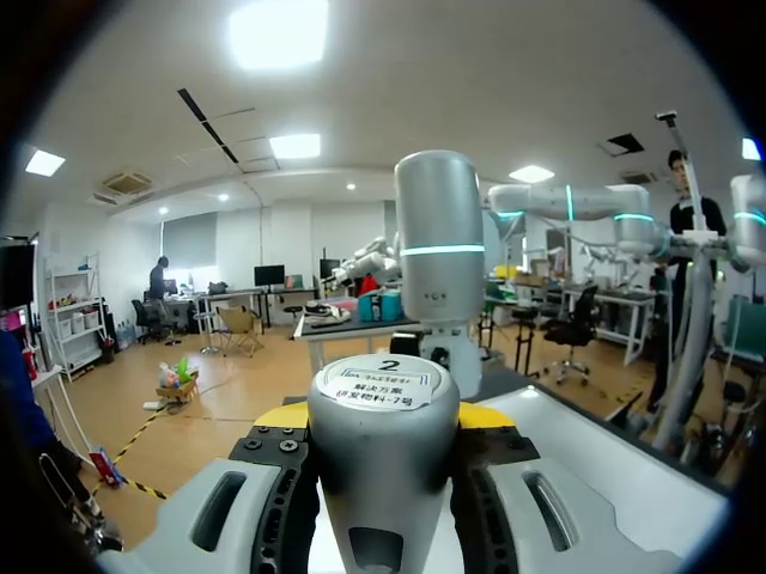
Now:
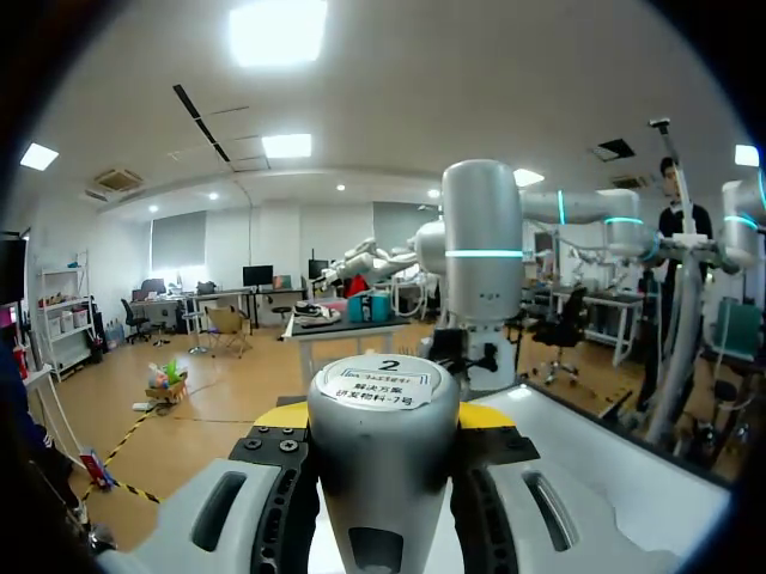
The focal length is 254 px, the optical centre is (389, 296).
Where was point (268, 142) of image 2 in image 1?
[276, 143]
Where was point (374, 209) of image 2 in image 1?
[385, 208]
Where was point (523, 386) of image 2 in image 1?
[530, 387]
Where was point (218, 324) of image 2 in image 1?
[229, 324]
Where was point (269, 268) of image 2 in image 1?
[281, 268]
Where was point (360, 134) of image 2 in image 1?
[369, 133]
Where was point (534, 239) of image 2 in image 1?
[545, 236]
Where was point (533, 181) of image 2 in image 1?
[543, 177]
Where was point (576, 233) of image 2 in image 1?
[587, 230]
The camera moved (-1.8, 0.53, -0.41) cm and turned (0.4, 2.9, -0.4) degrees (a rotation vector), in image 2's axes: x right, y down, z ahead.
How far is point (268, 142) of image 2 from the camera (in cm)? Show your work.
Match in image 1: (276, 143)
Lens distortion: too large to triangulate
Depth by eye ~ 229.4 cm
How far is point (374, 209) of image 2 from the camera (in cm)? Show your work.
Match in image 1: (385, 208)
Lens distortion: small
Without the rotation = (385, 208) rotated by (-0.4, -2.9, 0.4) degrees = (373, 210)
Parallax in x = 373 - 374 = -1 px, too small to triangulate
Depth by eye ~ 485.1 cm
